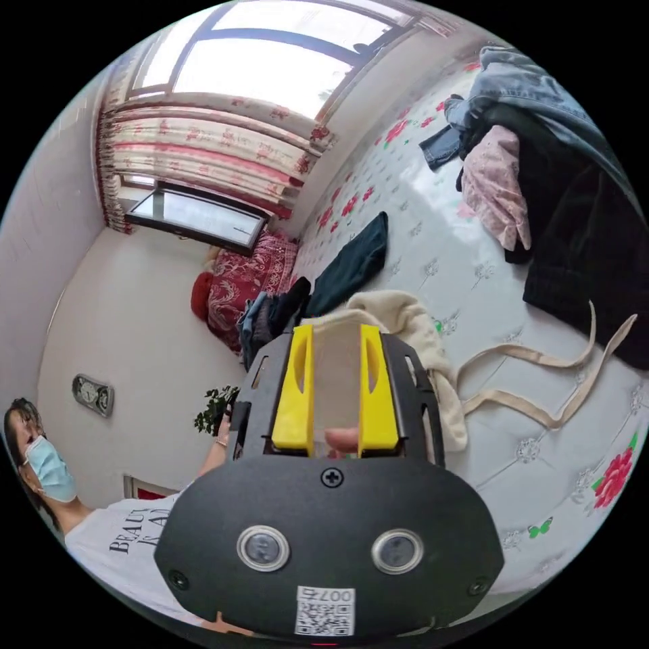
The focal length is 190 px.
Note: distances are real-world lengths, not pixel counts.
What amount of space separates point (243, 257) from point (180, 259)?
0.896 meters

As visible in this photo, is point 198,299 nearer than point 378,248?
No

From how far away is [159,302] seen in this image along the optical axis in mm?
1379

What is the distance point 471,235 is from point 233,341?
66.17 inches

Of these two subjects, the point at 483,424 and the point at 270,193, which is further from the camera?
the point at 270,193

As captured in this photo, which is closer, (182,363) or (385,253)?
(385,253)

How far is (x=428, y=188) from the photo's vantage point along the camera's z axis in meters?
0.367

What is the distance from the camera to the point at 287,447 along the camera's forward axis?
0.060m

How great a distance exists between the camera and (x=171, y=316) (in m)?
1.407

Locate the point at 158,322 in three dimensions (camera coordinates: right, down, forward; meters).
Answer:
(-1.501, -0.074, 1.328)

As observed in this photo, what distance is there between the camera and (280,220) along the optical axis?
59.43 inches

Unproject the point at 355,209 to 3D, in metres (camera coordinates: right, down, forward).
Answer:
(0.137, -0.539, 0.744)

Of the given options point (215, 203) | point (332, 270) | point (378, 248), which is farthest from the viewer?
point (215, 203)

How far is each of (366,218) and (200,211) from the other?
173.5 cm

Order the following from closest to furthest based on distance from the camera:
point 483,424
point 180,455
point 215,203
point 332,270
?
point 483,424 < point 332,270 < point 180,455 < point 215,203

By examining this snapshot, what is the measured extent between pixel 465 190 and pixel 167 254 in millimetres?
2412

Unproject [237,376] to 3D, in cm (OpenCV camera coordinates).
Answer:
(-76.4, 39.6, 154.1)

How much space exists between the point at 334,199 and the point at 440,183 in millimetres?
916

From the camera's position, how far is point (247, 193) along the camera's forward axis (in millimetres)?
1214

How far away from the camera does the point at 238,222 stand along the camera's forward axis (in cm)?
156.5

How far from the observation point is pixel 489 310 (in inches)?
8.19

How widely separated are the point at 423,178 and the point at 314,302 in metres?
0.577

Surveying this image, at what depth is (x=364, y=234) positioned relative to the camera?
21.56 inches
